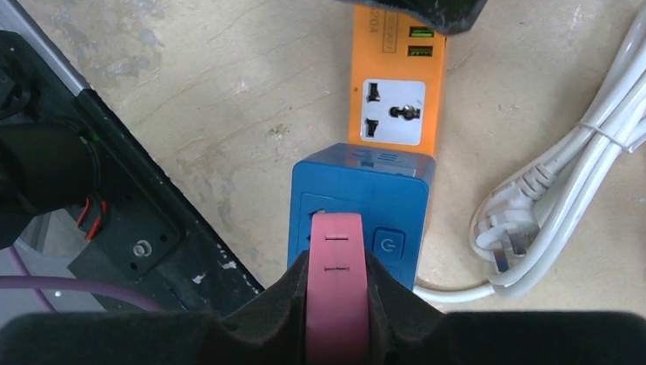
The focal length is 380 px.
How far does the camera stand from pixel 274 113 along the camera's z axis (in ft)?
0.844

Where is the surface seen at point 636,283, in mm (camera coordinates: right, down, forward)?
(195, 63, 221)

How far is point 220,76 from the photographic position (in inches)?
10.26

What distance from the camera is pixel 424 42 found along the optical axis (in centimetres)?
19.3

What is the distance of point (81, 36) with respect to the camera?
281 mm

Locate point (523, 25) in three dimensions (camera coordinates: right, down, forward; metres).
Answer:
(0.113, -0.088, 0.207)

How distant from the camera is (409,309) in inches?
3.20

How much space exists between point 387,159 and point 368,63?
58 millimetres

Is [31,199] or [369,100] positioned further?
[31,199]

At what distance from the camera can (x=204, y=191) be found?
28.5 centimetres

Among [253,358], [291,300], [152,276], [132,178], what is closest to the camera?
[253,358]

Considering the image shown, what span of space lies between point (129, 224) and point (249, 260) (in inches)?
3.84

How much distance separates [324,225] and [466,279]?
16.1 cm

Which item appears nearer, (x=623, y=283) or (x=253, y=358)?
(x=253, y=358)

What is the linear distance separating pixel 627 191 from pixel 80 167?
355mm

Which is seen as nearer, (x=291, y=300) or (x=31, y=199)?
(x=291, y=300)

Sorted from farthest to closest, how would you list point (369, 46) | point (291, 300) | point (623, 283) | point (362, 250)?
point (623, 283)
point (369, 46)
point (362, 250)
point (291, 300)

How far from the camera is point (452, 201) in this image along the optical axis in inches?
9.41

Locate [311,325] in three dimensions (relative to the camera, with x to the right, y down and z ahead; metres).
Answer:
(-0.003, 0.036, 0.095)

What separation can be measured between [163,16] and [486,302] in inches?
11.52

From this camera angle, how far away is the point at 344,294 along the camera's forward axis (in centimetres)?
10.2

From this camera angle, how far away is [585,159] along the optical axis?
7.19 inches

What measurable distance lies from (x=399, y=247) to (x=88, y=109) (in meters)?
0.257
